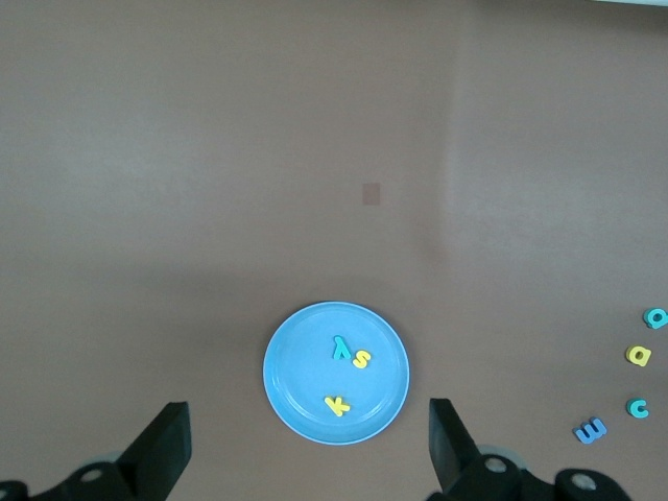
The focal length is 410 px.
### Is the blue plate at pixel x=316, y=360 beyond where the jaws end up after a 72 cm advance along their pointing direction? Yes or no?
No.

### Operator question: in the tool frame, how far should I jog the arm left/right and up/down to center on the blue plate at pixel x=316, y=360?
1.9 cm to the left, 11.9 cm down.

